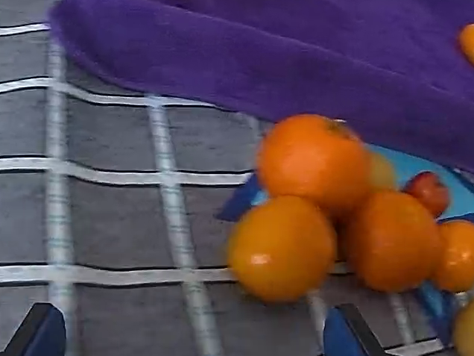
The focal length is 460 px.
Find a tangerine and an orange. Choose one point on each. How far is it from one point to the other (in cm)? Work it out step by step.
Tangerine: at (391, 238), depth ≈ 15.1 cm
Orange: at (284, 245), depth ≈ 13.5 cm
Offset in the image plane ≈ 4.3 cm
Depth offset = 15.1 − 13.5 = 1.6 cm
Distance = √(offset in the image plane² + depth offset²) = √(4.3² + 1.6²) = 4.6 cm
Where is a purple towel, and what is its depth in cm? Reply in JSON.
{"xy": [346, 29], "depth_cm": 27.2}
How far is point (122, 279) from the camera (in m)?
0.138
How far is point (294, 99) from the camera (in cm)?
19.3
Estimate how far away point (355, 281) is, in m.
0.163
